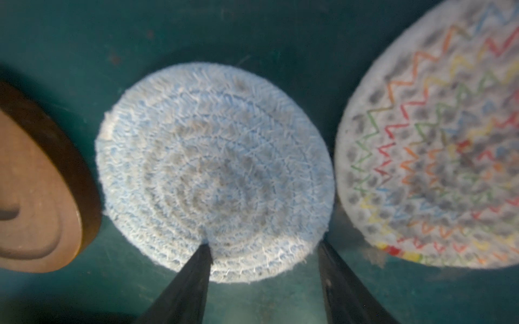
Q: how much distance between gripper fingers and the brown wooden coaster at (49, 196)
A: 0.103 metres
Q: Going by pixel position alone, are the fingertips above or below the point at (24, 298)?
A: above
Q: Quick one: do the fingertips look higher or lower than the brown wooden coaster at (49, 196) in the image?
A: lower
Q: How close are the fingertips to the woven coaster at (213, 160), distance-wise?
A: 0.054 metres
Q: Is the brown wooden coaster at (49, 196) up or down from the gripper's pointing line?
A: up
